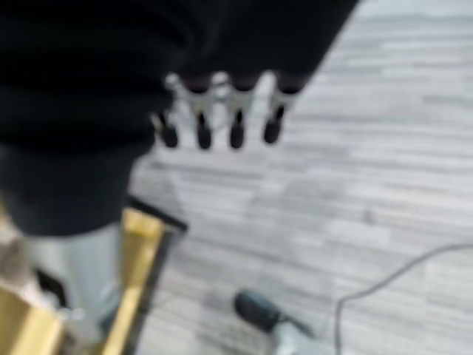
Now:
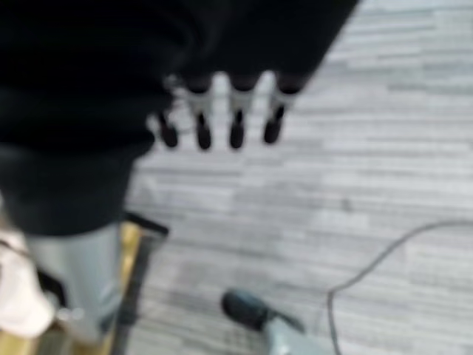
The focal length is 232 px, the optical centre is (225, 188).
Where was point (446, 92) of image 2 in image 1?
out of view
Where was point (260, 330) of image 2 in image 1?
[270, 332]
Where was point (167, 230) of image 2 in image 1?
[186, 227]
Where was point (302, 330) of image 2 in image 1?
[312, 338]
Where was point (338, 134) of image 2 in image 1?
[365, 144]
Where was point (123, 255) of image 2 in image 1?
[145, 248]
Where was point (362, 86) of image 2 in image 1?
[394, 96]
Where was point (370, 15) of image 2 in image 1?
[408, 21]
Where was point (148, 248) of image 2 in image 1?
[168, 242]
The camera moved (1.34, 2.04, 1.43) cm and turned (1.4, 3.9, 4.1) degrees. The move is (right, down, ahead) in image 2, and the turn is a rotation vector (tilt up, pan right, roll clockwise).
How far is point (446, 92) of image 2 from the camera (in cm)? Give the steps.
In image 1: out of view, so can't triangulate
Estimated depth ≈ 63.0 cm
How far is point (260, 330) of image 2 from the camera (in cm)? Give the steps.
In image 1: (270, 332)
Lens distortion: small
With the camera's turn undone = (270, 332) rotated by (-1.4, -3.9, -4.1) degrees = (265, 335)
Shift in x = 265 - 260 = 5 px, too small to triangulate
Estimated depth ≈ 53.0 cm
